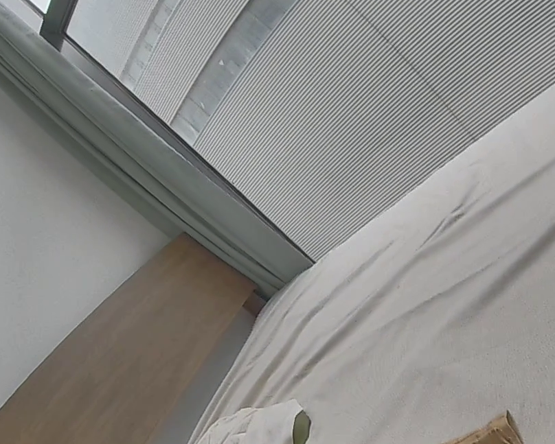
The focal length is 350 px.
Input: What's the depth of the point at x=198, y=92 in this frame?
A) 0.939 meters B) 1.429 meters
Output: B
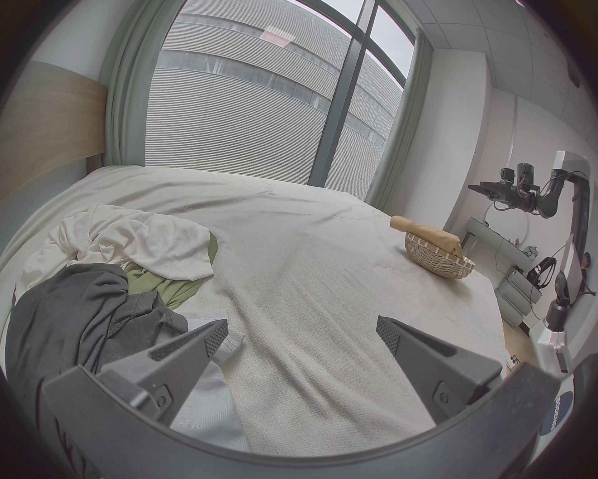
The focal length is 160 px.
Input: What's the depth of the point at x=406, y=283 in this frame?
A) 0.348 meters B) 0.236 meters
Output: A
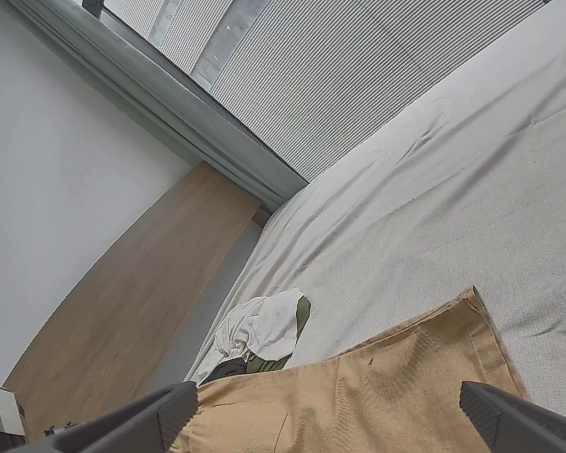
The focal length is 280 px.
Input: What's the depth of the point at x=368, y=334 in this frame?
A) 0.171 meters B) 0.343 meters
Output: B
